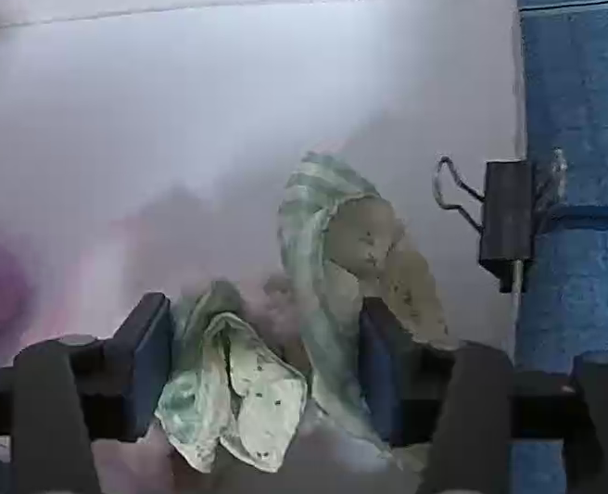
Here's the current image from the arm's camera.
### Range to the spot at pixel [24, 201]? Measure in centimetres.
26.9 centimetres.

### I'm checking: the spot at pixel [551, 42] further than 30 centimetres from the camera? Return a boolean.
False

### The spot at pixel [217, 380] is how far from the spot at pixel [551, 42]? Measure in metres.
0.197 metres.

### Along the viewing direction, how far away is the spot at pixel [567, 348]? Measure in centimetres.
19.0 centimetres.

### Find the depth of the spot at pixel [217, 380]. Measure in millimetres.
132 millimetres.

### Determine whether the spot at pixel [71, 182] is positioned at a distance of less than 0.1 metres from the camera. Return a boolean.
False

